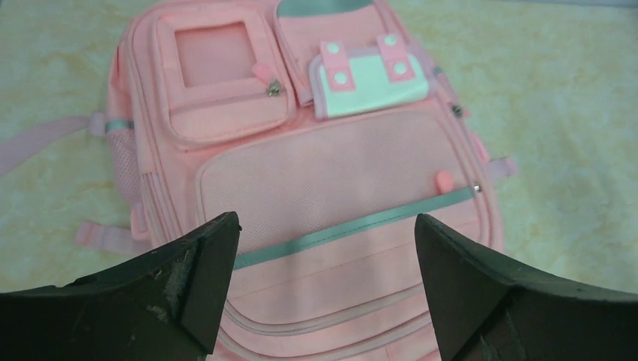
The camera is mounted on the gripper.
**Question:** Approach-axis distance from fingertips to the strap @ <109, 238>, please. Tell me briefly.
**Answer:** Estimated 9.3 cm.

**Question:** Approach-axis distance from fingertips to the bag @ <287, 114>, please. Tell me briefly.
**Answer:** Estimated 14.3 cm.

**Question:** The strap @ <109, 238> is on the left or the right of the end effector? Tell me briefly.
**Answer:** Left.

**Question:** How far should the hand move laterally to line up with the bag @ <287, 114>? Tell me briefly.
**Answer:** Maybe 3.3 cm left.

